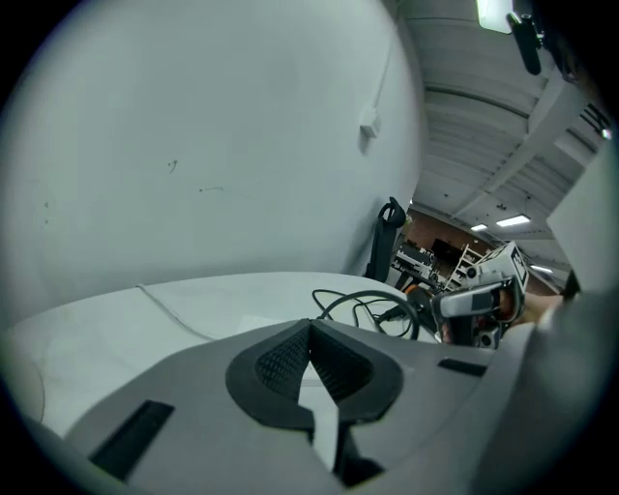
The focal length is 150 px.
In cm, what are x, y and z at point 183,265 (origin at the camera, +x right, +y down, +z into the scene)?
(-26.9, 3.6, 25.0)

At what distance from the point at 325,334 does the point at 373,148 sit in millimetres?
767

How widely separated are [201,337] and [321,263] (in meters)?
0.55

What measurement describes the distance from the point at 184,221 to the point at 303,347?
29.4cm

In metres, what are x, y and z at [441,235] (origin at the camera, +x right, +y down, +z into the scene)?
(4.693, -0.471, 4.187)

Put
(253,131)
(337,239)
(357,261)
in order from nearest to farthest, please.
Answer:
(253,131)
(337,239)
(357,261)

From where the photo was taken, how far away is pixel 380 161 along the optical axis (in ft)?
2.21

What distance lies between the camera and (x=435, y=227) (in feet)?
14.11

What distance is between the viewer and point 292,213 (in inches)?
16.33

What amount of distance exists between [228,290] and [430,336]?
0.54 m

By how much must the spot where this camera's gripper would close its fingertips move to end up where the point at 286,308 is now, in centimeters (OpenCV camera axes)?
(-5.8, 7.5, 18.4)

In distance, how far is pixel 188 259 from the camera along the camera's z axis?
0.834 feet

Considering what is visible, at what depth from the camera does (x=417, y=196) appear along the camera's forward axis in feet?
13.46

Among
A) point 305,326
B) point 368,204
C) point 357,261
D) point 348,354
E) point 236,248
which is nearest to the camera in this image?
point 348,354

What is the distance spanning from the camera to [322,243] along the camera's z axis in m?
0.60

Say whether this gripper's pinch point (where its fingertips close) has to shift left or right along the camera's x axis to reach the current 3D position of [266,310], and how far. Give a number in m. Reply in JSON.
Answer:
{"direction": "left", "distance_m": 0.096}

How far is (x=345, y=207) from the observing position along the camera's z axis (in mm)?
612

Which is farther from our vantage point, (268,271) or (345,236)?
(345,236)

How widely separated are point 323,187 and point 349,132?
0.734ft

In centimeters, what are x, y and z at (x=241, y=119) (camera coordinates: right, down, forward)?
(-13.3, -24.8, 20.9)

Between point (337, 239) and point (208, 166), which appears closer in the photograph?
point (208, 166)

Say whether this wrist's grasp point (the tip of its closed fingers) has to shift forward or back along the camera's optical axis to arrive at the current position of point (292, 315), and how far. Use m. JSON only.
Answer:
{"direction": "forward", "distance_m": 0.168}

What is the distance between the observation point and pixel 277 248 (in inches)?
17.02

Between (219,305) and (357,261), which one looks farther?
(357,261)

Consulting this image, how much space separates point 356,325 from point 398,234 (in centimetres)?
131.4

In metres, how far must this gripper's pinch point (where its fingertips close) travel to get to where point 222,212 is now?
0.28

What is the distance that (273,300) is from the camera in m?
0.31
